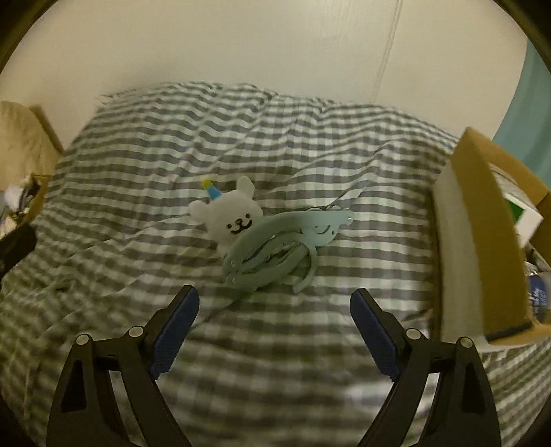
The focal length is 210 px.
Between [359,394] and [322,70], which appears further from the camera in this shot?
[322,70]

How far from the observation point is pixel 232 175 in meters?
0.20

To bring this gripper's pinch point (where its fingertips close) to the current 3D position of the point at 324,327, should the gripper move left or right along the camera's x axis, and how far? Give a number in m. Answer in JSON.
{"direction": "right", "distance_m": 0.033}

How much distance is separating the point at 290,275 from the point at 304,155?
0.13 metres

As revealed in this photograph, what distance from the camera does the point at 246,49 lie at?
0.763 ft

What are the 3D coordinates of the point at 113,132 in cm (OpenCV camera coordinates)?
(-21.0, -12.7, 19.3)

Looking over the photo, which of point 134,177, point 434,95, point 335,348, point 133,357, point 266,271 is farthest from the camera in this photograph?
point 434,95

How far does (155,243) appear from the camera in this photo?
0.17m

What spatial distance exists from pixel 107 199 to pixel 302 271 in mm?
223

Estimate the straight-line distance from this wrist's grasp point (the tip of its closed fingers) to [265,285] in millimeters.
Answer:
30

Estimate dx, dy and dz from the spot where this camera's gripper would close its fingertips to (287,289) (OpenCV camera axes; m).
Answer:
(0.008, 0.009, 0.030)

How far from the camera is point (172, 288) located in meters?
0.15

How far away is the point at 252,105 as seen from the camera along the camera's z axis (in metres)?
0.24

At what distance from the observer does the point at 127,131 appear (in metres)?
0.20

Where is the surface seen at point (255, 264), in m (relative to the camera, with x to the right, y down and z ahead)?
(-0.014, 0.024, 0.145)

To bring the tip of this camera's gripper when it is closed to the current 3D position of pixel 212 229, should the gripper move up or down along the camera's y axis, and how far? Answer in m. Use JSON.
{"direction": "up", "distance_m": 0.037}

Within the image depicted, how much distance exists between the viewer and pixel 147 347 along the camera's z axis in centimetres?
6.1

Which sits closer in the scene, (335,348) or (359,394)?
(359,394)

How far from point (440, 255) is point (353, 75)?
28.4 cm

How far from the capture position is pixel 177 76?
266mm

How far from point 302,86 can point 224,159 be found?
0.631ft

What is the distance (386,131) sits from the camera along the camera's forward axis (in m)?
0.22

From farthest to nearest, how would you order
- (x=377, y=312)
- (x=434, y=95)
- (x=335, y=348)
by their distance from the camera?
(x=434, y=95) → (x=335, y=348) → (x=377, y=312)

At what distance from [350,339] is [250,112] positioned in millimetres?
259

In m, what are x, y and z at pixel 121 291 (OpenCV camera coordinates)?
(-0.126, 0.049, 0.134)
